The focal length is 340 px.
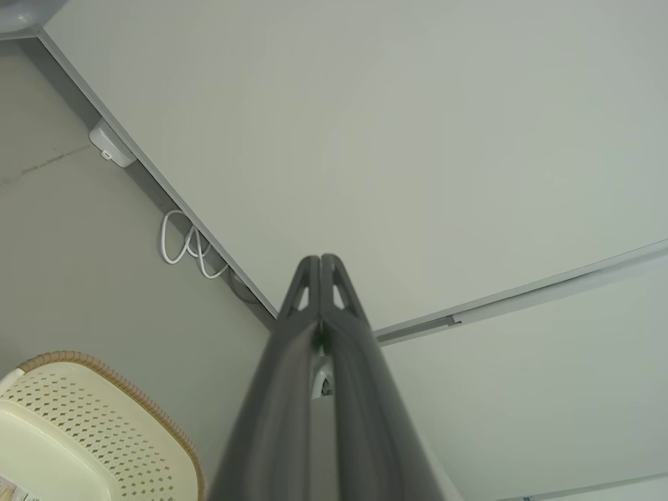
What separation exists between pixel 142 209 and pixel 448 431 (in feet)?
3.93

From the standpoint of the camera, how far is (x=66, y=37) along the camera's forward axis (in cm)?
55.8

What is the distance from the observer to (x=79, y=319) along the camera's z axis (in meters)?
0.53

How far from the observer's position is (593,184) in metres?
0.67

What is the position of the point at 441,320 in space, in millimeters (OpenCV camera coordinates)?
(291, 189, 923)

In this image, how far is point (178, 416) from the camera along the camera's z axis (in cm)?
62.7

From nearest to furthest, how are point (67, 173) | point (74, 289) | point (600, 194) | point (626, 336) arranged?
point (74, 289) < point (67, 173) < point (600, 194) < point (626, 336)

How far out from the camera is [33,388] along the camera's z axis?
390 mm

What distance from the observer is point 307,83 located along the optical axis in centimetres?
58.7

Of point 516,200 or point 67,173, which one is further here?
point 516,200

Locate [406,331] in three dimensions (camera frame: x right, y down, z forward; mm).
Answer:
(202, 226, 955)

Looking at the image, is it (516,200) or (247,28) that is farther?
(516,200)

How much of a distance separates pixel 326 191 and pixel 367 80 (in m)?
0.23

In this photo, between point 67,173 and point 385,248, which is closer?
point 67,173

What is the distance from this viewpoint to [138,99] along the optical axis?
24.24 inches

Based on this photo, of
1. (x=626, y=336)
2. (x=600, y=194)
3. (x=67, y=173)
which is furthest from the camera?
(x=626, y=336)

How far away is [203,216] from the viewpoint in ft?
2.49

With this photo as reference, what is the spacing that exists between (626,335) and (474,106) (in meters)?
0.78

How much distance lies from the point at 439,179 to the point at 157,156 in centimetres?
57.4

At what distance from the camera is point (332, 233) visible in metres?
0.77

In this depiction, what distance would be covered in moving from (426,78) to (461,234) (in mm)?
338

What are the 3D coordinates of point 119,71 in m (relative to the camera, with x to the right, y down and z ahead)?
(-0.387, -0.324, 0.588)

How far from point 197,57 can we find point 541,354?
43.31 inches
